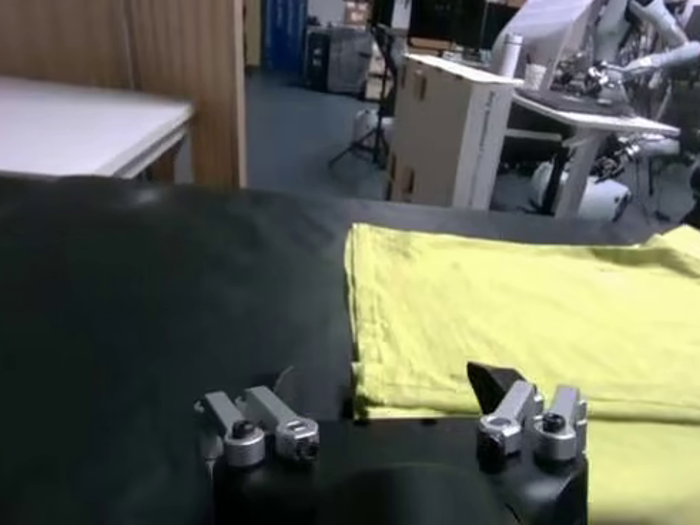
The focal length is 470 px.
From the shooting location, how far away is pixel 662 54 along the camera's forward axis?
2.318m

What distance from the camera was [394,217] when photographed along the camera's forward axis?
54.4 cm

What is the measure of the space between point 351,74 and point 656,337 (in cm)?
597.2

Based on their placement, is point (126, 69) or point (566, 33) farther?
point (566, 33)

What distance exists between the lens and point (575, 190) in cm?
151.7

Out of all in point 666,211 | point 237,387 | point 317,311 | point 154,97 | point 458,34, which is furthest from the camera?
point 666,211

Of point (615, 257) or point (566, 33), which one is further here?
point (566, 33)

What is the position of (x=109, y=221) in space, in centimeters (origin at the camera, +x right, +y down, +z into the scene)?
(-23.5, -4.0, 46.4)

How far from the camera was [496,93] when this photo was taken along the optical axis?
111.6cm

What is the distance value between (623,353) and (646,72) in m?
2.635

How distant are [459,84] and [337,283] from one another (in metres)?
0.939

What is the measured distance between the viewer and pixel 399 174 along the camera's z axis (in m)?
1.716

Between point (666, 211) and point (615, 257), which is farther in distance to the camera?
point (666, 211)

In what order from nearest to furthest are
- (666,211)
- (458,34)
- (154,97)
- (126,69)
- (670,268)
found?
(670,268)
(154,97)
(126,69)
(458,34)
(666,211)

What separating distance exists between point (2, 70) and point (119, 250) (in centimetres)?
113.8

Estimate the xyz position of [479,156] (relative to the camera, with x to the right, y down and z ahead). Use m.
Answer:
(0.332, -0.271, 1.185)

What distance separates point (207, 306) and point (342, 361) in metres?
0.116

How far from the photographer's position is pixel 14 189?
51.0cm

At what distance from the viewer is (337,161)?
3.472m

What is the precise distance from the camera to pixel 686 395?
0.312 metres

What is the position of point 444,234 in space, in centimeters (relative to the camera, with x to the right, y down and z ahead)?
(10.2, -3.0, 50.1)

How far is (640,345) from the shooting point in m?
0.359

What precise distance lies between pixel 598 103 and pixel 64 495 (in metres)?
1.685
